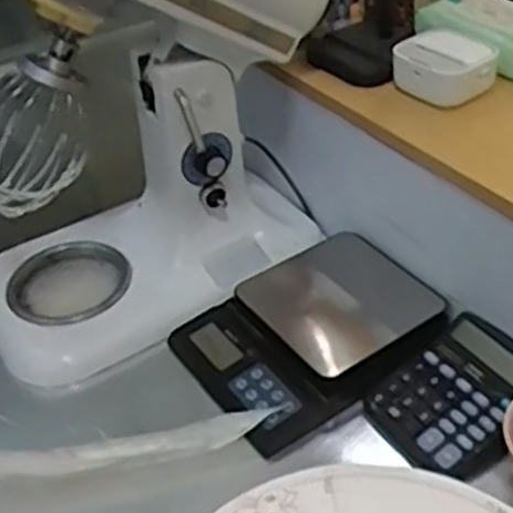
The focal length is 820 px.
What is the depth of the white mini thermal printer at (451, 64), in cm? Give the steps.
Edges: (392, 68), (497, 68)
True size ≈ 11.3 cm
Apparent size = 497 - 392 = 105 px
Distance from the camera = focal length × true size / apparent size = 820 × 11.3 / 105 = 88.2 cm
